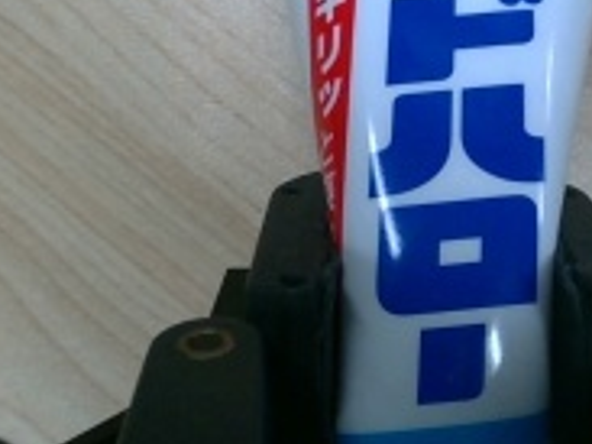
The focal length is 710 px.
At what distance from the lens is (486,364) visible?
3.19 inches

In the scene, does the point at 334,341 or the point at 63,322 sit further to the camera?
the point at 63,322

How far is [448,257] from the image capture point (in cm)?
8.2

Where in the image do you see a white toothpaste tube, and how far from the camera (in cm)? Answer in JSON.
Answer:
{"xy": [454, 40], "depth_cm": 8.2}

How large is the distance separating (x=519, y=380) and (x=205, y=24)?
8.2 cm

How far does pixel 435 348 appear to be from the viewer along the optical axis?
8.2 centimetres

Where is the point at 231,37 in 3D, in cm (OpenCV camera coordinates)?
(-1.1, -3.3, 12.5)

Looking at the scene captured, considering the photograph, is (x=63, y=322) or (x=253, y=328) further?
(x=63, y=322)

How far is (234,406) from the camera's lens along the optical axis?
6.3 centimetres

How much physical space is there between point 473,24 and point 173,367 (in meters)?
0.051

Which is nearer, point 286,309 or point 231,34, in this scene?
point 286,309

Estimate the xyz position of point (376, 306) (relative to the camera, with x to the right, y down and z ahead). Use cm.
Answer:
(1.0, 1.0, 8.3)

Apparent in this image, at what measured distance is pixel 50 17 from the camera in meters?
0.130

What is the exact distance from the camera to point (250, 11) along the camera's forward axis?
0.124m

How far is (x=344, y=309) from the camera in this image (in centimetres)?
8.4

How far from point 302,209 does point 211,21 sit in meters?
0.050

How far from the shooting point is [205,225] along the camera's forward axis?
12.5 cm
